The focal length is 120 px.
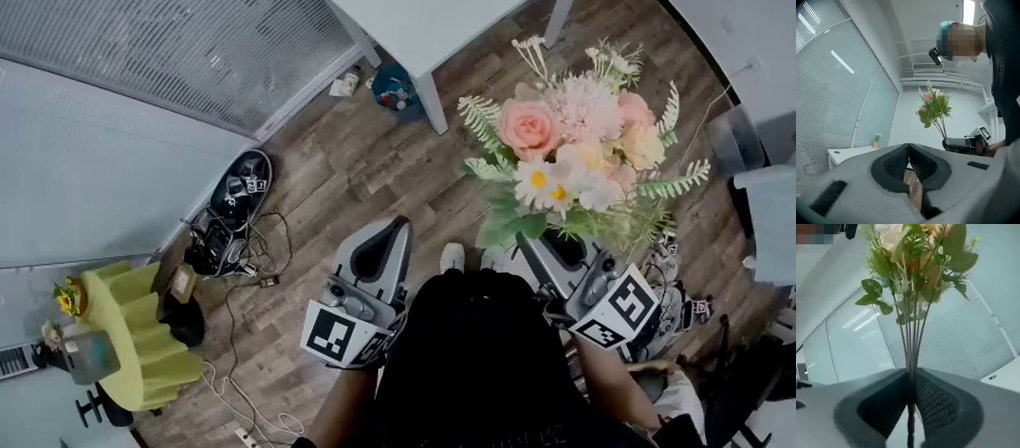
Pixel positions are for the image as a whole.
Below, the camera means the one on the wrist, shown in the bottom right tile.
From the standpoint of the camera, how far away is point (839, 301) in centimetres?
169.2

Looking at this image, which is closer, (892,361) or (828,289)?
(892,361)

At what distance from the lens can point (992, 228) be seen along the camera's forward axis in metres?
0.852

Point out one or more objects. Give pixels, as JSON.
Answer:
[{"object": "thin stems", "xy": [912, 346]}, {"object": "blooms", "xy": [916, 253]}]

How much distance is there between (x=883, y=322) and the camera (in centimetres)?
138.6

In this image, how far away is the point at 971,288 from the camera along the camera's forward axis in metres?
1.012

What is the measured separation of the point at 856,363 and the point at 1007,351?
5.623 feet

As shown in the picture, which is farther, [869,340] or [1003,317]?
[869,340]

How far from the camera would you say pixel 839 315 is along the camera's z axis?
1.724 m

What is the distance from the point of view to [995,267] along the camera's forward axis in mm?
904

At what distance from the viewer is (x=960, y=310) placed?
1070 mm

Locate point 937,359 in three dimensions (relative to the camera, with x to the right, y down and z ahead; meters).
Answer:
(0.285, 0.232, 1.145)

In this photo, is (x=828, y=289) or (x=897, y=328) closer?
(x=897, y=328)

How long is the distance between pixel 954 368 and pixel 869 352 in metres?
0.998

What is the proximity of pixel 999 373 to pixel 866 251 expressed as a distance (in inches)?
91.80

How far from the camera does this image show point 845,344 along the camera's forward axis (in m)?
1.633

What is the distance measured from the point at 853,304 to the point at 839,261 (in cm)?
108.5

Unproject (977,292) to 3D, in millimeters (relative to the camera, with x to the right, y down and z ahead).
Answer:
(679, -399, 987)
